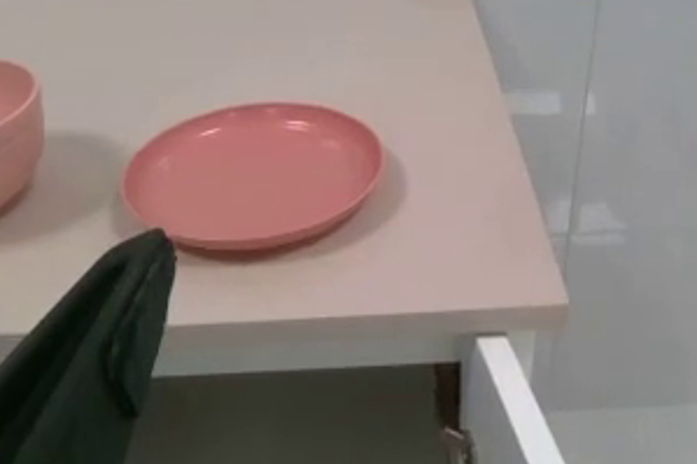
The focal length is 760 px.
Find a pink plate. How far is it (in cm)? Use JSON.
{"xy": [257, 176], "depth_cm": 50.1}
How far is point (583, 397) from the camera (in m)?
1.324
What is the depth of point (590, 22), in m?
0.919
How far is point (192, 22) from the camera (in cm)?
70.4
